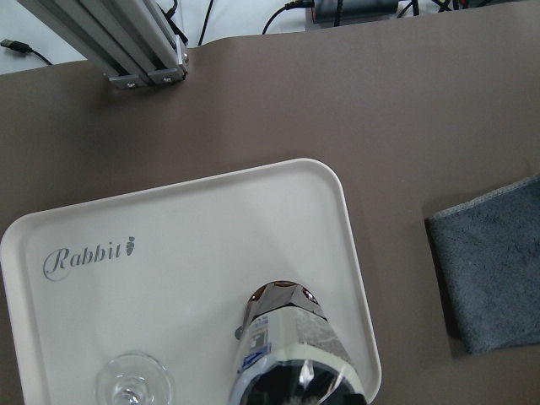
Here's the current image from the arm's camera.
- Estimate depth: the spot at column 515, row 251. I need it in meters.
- 0.331 m
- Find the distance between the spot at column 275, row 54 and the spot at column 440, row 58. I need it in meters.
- 0.150 m
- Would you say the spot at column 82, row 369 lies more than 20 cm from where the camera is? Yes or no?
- Yes
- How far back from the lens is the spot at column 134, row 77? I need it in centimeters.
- 33.7 cm
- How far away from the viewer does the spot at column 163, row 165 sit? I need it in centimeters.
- 35.5 cm
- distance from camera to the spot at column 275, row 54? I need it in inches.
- 14.0 in
